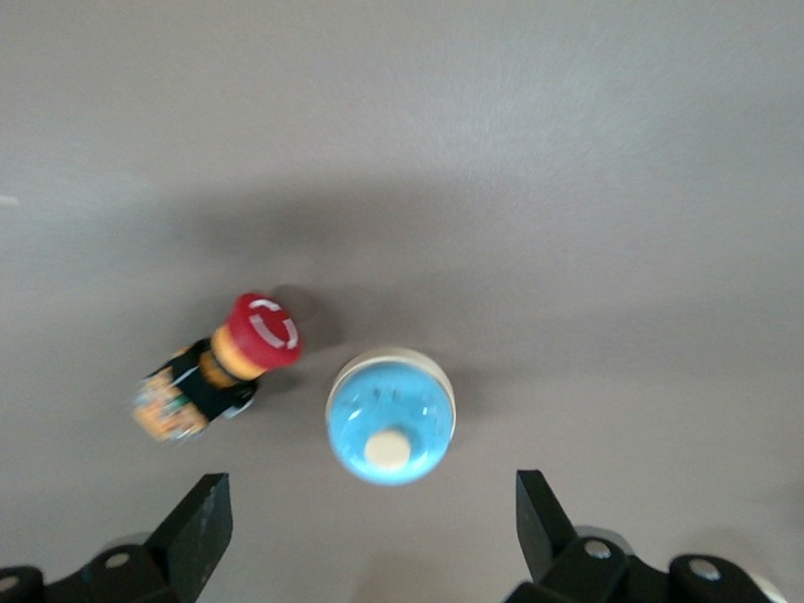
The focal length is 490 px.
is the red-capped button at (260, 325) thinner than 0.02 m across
nope
